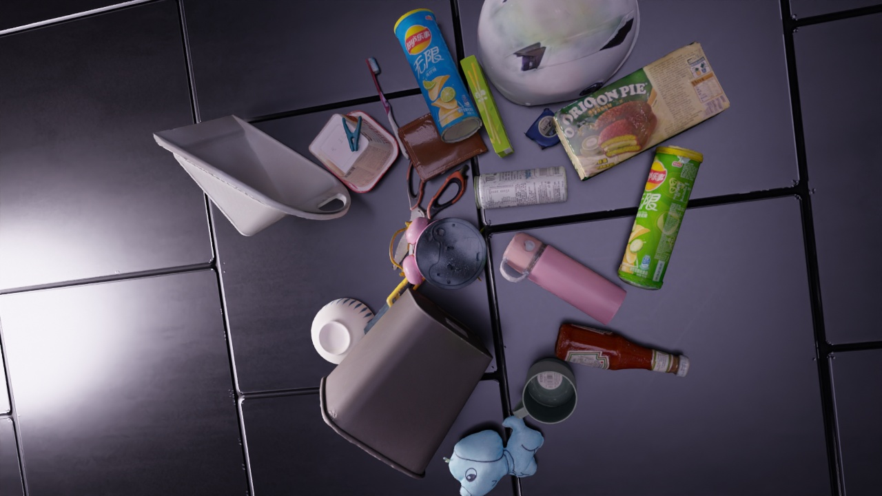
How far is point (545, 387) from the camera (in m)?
0.975
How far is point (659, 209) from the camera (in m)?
0.945
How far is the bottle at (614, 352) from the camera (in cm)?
101.3
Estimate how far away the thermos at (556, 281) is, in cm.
101.4
